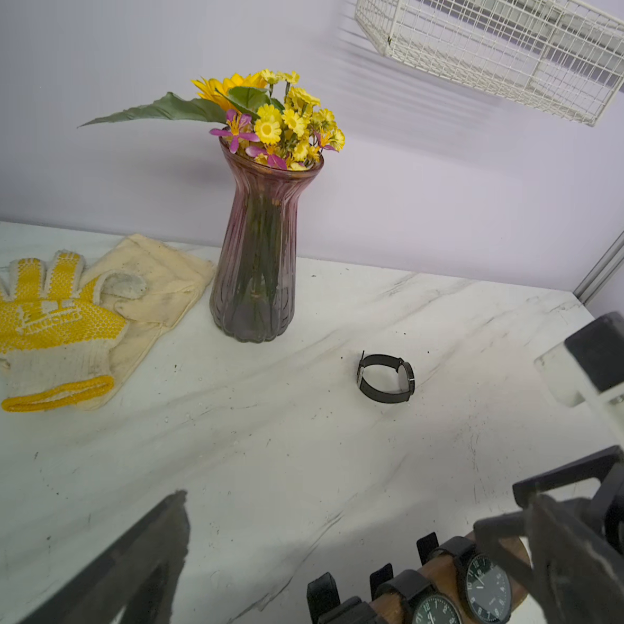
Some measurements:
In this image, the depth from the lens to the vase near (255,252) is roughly 38 cm.
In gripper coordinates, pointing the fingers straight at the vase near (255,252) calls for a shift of 11 cm left and 3 cm down.
